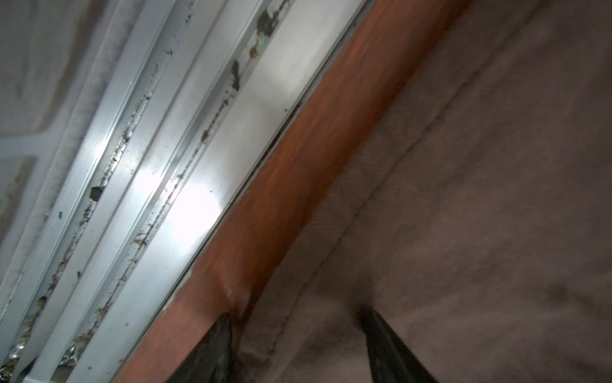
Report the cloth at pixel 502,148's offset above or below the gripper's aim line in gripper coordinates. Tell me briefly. Move the gripper 6.8 centimeters up.
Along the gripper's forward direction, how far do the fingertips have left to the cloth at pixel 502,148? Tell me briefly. Estimated 1.2 centimeters.
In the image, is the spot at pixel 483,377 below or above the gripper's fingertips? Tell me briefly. In the image, the spot at pixel 483,377 is below the gripper's fingertips.
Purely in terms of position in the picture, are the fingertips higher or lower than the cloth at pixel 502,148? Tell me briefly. In the picture, the fingertips appear lower than the cloth at pixel 502,148.
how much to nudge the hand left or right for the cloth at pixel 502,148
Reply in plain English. 7.1 centimeters right to line up with the cloth at pixel 502,148.
